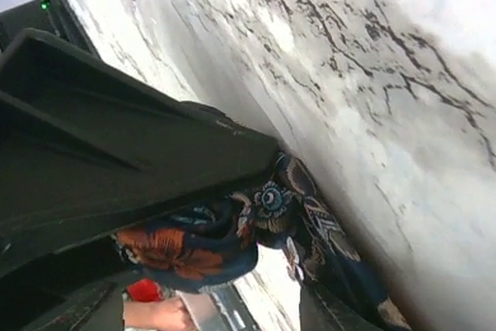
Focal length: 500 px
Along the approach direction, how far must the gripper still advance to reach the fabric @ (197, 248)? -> That'd be 6 mm.
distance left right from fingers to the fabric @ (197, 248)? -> That's 3 mm left.
